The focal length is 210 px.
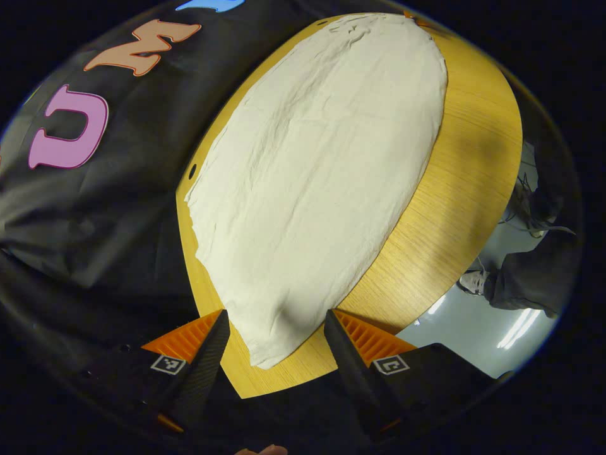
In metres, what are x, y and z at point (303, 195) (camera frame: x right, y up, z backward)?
(0.001, 0.033, -0.182)

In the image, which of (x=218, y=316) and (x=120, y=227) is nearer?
(x=218, y=316)

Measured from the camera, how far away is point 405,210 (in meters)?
0.130

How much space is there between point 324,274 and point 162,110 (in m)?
0.593

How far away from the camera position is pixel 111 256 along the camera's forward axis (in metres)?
0.387

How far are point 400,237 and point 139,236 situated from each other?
64.9cm

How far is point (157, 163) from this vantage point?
0.442 m

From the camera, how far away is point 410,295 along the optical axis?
0.375 ft

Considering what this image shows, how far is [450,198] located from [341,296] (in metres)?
0.114

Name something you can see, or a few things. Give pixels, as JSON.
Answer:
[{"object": "black cloth wall", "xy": [96, 208]}, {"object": "wooden table", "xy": [462, 189]}]

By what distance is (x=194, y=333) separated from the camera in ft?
0.297

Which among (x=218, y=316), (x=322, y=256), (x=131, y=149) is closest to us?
(x=218, y=316)

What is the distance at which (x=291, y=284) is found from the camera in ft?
0.577

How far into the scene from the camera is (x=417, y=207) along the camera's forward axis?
0.123 metres

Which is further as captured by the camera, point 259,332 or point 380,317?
point 259,332

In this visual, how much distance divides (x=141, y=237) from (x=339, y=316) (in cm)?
61.6

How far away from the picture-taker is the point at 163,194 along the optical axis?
50.5 centimetres

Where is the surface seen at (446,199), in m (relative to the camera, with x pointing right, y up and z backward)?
(0.097, 0.022, -0.109)
